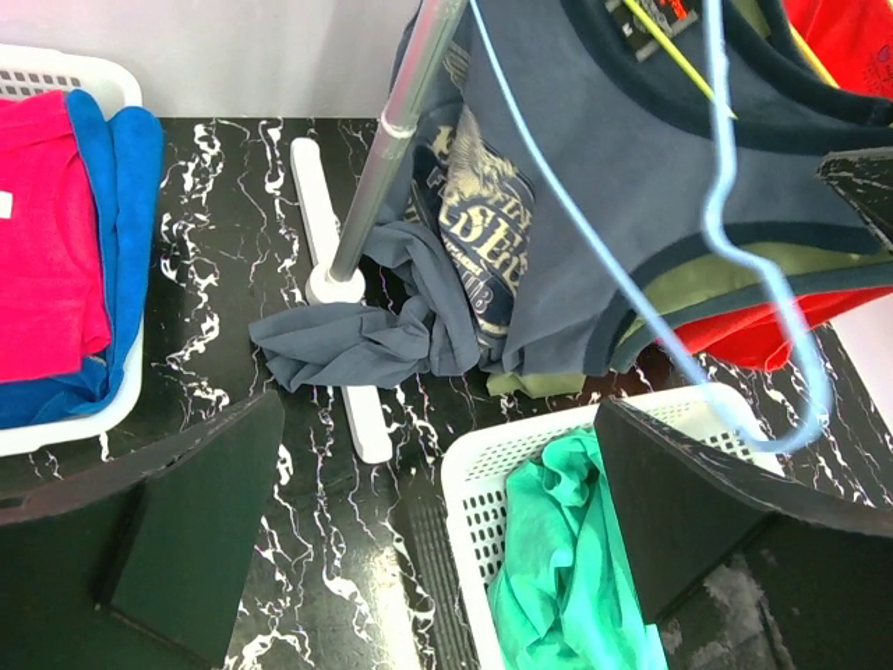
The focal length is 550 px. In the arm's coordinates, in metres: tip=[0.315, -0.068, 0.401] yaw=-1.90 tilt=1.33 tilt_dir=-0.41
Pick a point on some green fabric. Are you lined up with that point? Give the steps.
Green fabric: pixel (563, 617)
Where the gripper would land, going straight down: (313, 541)
Error right in the picture ≈ 0.206 m
Error up in the picture ≈ -0.059 m
Picture right, in the arm's axes = (cos(yaw), sin(yaw)) = (cos(-1.90), sin(-1.90)) = (-0.323, -0.946)
Picture up, in the arm's axes = (-sin(yaw), cos(yaw)) = (0.946, -0.323)
Move = error right * picture right + error up * picture up = 0.206 * (-0.323, -0.946) + (-0.059) * (0.946, -0.323) = (-0.122, -0.176) m
Goal = tip + move = (0.315, -0.068) + (-0.122, -0.176) = (0.193, -0.244) m
Length of the move = sqrt((-0.122)^2 + (-0.176)^2) = 0.214 m
Lined up (within 0.02 m)? 0.214 >= 0.02, so no
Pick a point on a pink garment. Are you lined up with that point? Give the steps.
Pink garment: pixel (53, 320)
Where the gripper would land, going straight down: (313, 541)
Error right in the picture ≈ -0.208 m
Error up in the picture ≈ 0.130 m
Picture right, in the arm's axes = (cos(yaw), sin(yaw)) = (cos(-1.90), sin(-1.90)) = (-0.323, -0.946)
Picture up, in the arm's axes = (-sin(yaw), cos(yaw)) = (0.946, -0.323)
Move = error right * picture right + error up * picture up = -0.208 * (-0.323, -0.946) + 0.130 * (0.946, -0.323) = (0.190, 0.155) m
Goal = tip + move = (0.315, -0.068) + (0.190, 0.155) = (0.505, 0.087) m
Length of the move = sqrt(0.190^2 + 0.155^2) = 0.245 m
Lined up (within 0.02 m)? 0.245 >= 0.02, so no
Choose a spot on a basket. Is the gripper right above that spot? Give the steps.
Basket: pixel (479, 464)
Where the gripper would land, going straight down: (313, 541)
Error right in the picture ≈ 0.137 m
Error up in the picture ≈ 0.067 m
Picture right, in the arm's axes = (cos(yaw), sin(yaw)) = (cos(-1.90), sin(-1.90)) = (-0.323, -0.946)
Picture up, in the arm's axes = (-sin(yaw), cos(yaw)) = (0.946, -0.323)
Move = error right * picture right + error up * picture up = 0.137 * (-0.323, -0.946) + 0.067 * (0.946, -0.323) = (0.019, -0.151) m
Goal = tip + move = (0.315, -0.068) + (0.019, -0.151) = (0.334, -0.219) m
Length of the move = sqrt(0.019^2 + (-0.151)^2) = 0.152 m
Lined up (within 0.02 m)? 0.152 >= 0.02, so no
